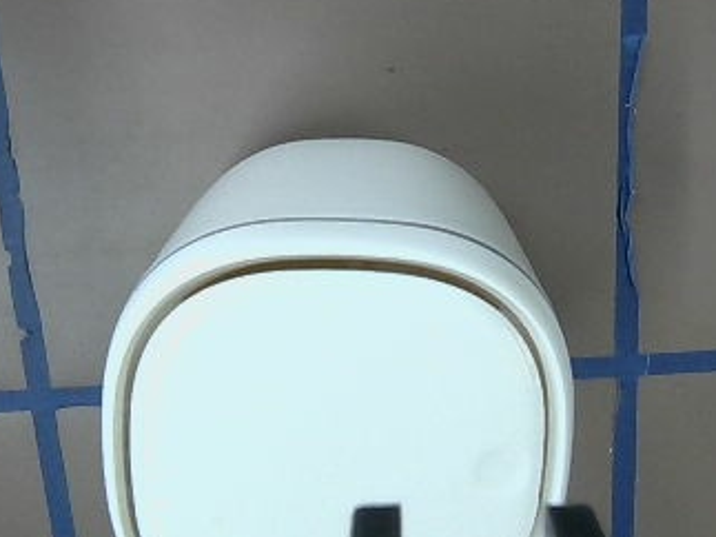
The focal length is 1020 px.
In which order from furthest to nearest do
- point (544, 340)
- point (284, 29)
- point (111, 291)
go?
point (111, 291), point (284, 29), point (544, 340)

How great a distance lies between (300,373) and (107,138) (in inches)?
6.47

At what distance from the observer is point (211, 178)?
15.85 inches

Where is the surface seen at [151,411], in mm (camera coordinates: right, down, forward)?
(-55, 38, 282)

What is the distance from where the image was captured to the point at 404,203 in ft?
1.001

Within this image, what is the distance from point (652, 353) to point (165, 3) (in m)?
0.241

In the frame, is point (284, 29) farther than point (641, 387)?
No

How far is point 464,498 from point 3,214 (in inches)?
8.80

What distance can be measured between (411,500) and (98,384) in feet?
0.626

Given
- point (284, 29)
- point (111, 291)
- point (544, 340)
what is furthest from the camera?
point (111, 291)

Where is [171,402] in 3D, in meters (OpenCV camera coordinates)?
(-0.050, 0.036, 0.281)

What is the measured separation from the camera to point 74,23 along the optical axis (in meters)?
0.380

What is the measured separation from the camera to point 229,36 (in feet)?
1.250

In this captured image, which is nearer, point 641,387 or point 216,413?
point 216,413

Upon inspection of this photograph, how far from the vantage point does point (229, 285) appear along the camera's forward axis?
0.267 m

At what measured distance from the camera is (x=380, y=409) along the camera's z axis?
28.1 cm

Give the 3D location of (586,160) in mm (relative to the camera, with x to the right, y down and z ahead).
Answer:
(89, -42, 396)

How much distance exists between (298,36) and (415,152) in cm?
6.2

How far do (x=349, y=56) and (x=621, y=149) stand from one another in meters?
0.112

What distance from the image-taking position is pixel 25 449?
1.474 feet

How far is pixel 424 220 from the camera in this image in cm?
28.8

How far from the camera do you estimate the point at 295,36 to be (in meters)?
0.381

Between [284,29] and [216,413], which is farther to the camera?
[284,29]
